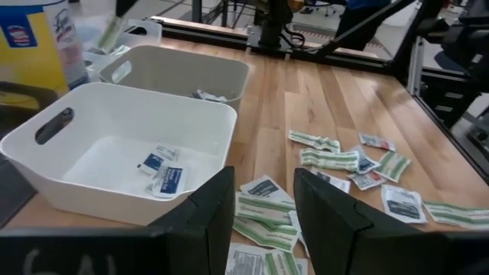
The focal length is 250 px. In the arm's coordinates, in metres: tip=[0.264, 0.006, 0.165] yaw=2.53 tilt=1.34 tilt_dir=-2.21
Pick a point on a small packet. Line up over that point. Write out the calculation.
Small packet: pixel (401, 201)
Where the gripper would land: below the picture
Gap right in the picture: about 0.212 m
Gap up in the picture: about 0.144 m
Picture right, in the arm's axes = (cos(yaw), sin(yaw)) = (cos(2.53), sin(2.53)) = (-0.819, 0.574)
Picture up, in the arm's axes = (-sin(yaw), cos(yaw)) = (-0.574, -0.819)
Move = gap right * picture right + gap up * picture up = 0.212 * (-0.819, 0.574) + 0.144 * (-0.574, -0.819) = (-0.256, 0.004) m
New position = tip + move = (0.264, 0.006) + (-0.256, 0.004) = (0.008, 0.010) m
Distance to move = sqrt((-0.256)^2 + 0.004^2) = 0.256 m
Lined up before the move (within 0.02 m)? 0.256 >= 0.02, so no
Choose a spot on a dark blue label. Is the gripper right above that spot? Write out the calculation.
Dark blue label: pixel (173, 172)
Where the gripper would land: below the picture
Gap right in the picture: about -0.082 m
Gap up in the picture: about 0.146 m
Picture right, in the arm's axes = (cos(yaw), sin(yaw)) = (cos(2.53), sin(2.53)) = (-0.819, 0.574)
Picture up, in the arm's axes = (-sin(yaw), cos(yaw)) = (-0.574, -0.819)
Move = gap right * picture right + gap up * picture up = -0.082 * (-0.819, 0.574) + 0.146 * (-0.574, -0.819) = (-0.017, -0.167) m
New position = tip + move = (0.264, 0.006) + (-0.017, -0.167) = (0.247, -0.161) m
Distance to move = sqrt((-0.017)^2 + (-0.167)^2) = 0.168 m
Lined up (within 0.02 m)? 0.168 >= 0.02, so no
